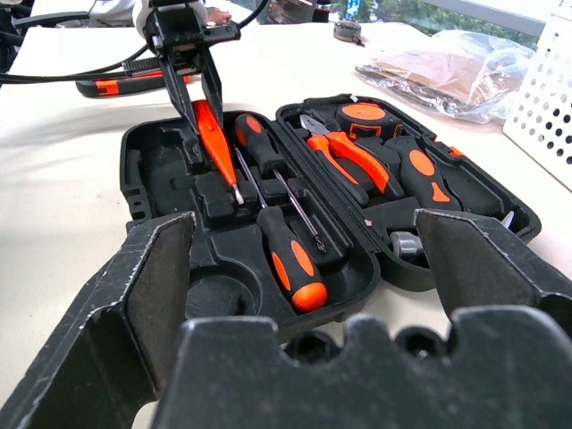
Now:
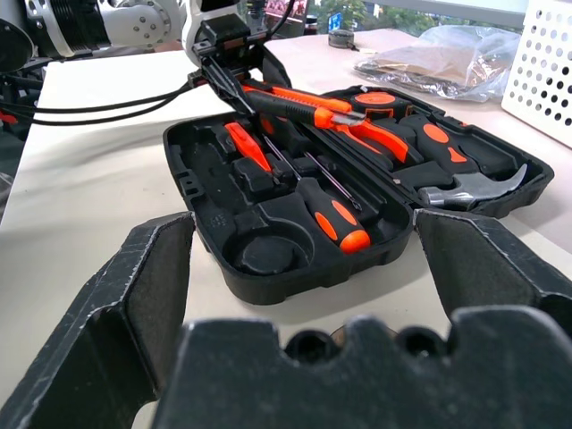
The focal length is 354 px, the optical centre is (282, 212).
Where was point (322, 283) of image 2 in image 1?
hidden
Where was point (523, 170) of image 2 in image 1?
[510, 219]
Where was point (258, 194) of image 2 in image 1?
[216, 220]
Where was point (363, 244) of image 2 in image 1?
[317, 301]
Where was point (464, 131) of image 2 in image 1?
[453, 162]
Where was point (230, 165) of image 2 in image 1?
[192, 180]
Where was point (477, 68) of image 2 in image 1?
[483, 86]
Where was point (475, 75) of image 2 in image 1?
[478, 94]
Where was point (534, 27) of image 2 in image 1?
[549, 50]
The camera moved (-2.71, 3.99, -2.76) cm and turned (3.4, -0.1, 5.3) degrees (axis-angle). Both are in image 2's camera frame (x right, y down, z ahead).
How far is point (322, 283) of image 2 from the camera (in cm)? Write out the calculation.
In image 1: hidden, so can't triangulate
Depth by eye ≈ 21.0 cm
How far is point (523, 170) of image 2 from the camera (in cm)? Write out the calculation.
In image 1: (510, 219)
Lens distortion: small
With the camera's turn undone = (510, 219) rotated by (-3.4, 0.1, -5.3) degrees = (512, 219)
Parallax in y = 219 - 170 = 49 px
Pixels from centre = 219 - 212 = 7 px
Depth = (focal length · move down - pixels from centre · move ahead) / parallax = (354 · 3.99 - 7 · (-2.76)) / 49 = (1412.46 - (-19.32)) / 49 = 1431.78 / 49 = 29.2 cm
